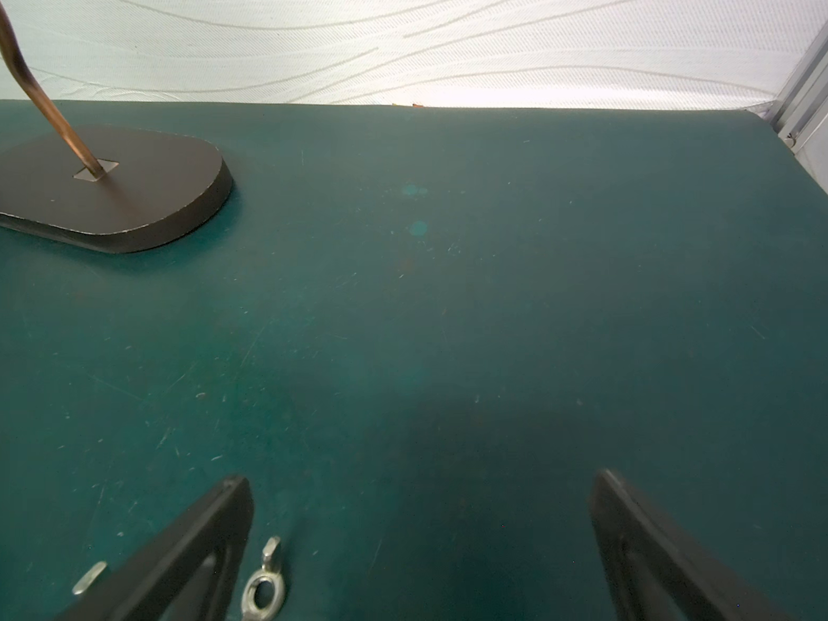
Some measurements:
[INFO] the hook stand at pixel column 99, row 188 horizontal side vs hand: left
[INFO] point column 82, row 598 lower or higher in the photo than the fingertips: lower
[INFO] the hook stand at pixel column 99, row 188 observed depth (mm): 287
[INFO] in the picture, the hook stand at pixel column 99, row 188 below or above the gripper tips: above
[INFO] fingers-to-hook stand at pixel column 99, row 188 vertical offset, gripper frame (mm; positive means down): -37
